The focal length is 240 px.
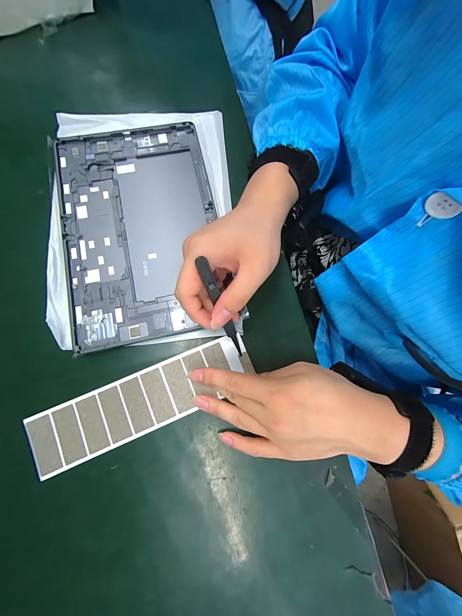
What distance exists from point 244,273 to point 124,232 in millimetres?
161

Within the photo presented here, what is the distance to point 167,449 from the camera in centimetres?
22.8

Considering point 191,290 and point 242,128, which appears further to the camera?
point 242,128

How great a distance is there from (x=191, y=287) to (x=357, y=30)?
0.897ft

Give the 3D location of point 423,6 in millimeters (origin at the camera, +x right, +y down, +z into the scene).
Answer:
(118, -184, 146)

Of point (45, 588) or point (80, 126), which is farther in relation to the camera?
point (80, 126)

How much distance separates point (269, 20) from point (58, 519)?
91.4 cm

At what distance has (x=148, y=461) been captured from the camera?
226mm

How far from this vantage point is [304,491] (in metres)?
0.222

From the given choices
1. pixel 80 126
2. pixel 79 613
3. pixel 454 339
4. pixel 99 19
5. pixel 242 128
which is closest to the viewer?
pixel 454 339

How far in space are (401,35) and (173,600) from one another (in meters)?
0.459

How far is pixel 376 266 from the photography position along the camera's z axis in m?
0.199

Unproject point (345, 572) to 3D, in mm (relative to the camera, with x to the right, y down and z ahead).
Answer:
(102, 235, 213)

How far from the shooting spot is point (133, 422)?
0.231 meters

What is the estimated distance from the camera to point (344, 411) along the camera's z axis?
19.4 centimetres

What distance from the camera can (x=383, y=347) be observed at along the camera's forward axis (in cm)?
28.4

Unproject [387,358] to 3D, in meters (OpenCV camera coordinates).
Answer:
(0.187, 0.061, 0.286)

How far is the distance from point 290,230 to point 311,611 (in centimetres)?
35.2

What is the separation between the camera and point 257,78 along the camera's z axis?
0.569 meters

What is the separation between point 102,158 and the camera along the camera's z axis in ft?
0.935

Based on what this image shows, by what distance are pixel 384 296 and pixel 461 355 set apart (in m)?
0.066

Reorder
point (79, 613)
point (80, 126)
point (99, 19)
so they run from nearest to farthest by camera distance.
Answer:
point (79, 613)
point (80, 126)
point (99, 19)

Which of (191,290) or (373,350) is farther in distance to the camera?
(373,350)
